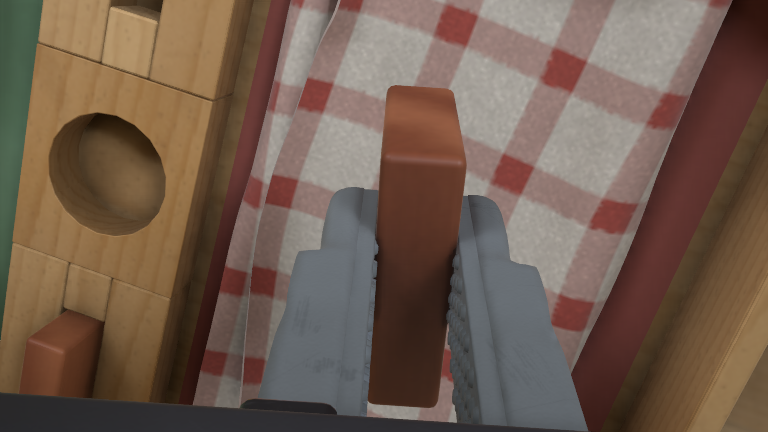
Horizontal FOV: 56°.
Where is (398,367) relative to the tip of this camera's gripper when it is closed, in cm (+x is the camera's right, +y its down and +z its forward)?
(-0.3, 2.9, -1.1)

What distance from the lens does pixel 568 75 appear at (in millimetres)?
244

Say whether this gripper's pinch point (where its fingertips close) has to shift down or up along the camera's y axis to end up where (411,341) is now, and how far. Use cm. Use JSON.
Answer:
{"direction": "down", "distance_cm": 2.3}

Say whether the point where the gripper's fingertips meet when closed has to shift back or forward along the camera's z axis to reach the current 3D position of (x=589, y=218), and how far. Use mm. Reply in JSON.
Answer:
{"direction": "forward", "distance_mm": 83}

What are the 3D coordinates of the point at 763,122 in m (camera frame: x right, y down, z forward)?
(0.127, -0.031, 0.241)

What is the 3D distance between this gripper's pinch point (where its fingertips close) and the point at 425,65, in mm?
105

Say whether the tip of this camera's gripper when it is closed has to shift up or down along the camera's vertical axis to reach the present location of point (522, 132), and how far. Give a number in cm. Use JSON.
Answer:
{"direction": "up", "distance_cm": 3.3}

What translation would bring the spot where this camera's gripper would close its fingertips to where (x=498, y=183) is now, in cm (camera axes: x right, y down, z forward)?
(3.5, -1.5, 9.6)

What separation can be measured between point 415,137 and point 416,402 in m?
0.058

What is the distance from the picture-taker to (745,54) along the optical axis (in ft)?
0.774

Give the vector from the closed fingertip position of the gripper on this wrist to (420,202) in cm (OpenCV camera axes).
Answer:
(0.0, -0.6, -2.9)

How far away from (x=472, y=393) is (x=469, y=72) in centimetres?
16.4

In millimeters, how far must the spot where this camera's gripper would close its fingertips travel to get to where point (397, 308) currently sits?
24

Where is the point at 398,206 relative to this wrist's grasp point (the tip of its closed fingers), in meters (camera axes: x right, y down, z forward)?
(-0.004, -0.005, -0.028)

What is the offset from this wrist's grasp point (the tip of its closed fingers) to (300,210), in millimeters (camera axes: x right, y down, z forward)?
(-38, -5, 110)

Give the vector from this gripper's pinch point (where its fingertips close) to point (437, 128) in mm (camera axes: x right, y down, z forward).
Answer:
(4, -21, -20)

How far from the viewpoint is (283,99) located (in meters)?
0.257

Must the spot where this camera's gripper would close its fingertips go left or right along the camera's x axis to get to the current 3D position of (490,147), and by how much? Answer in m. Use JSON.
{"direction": "right", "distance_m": 0.032}

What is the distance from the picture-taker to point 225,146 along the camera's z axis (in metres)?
0.278
